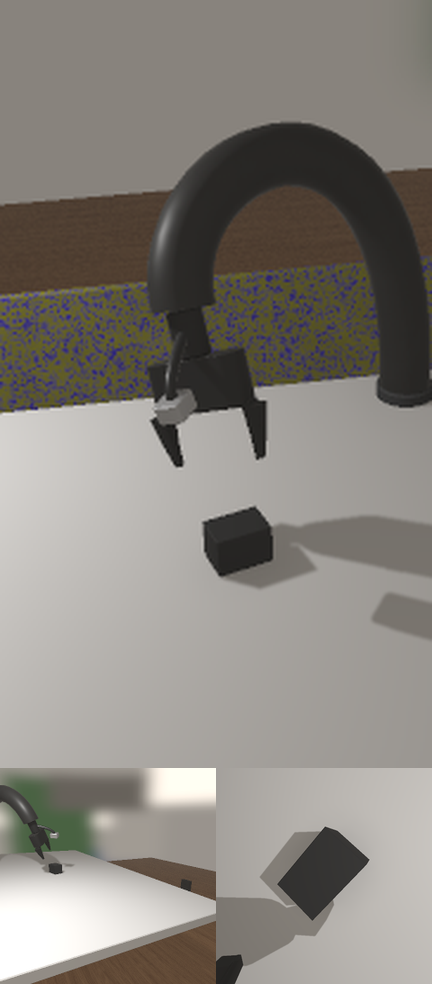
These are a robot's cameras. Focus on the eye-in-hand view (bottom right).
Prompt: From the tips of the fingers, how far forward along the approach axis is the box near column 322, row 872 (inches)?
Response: 2.9 in

